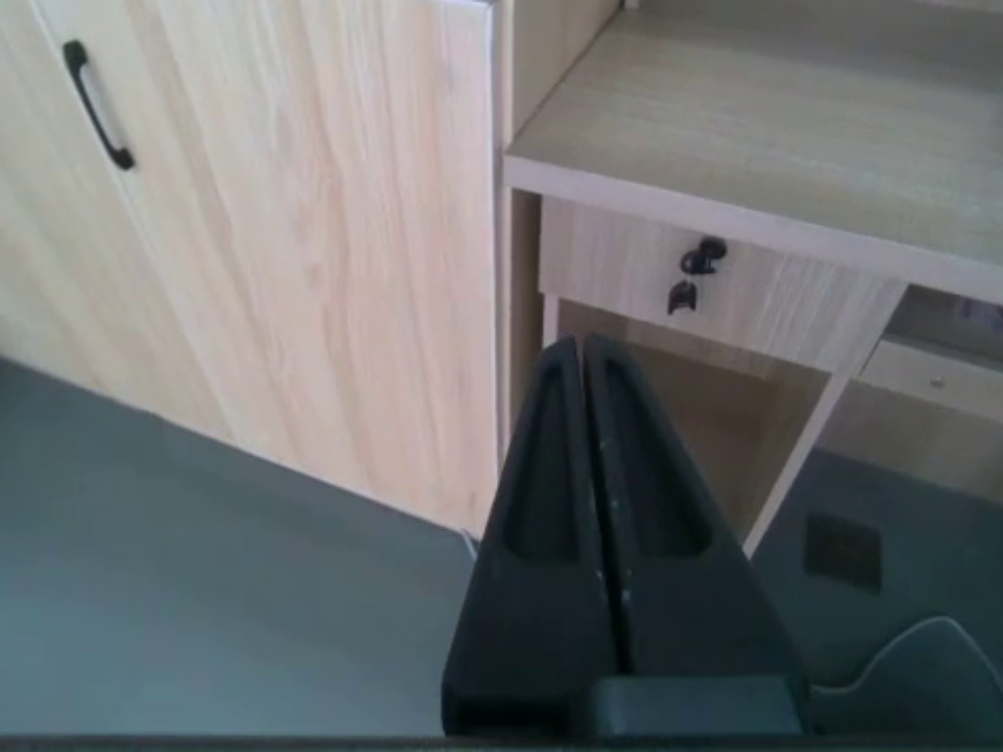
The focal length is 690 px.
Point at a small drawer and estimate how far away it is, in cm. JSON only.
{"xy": [797, 310], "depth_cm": 55.0}
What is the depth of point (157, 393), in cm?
103.1
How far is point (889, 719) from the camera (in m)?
0.951
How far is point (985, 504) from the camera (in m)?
1.151
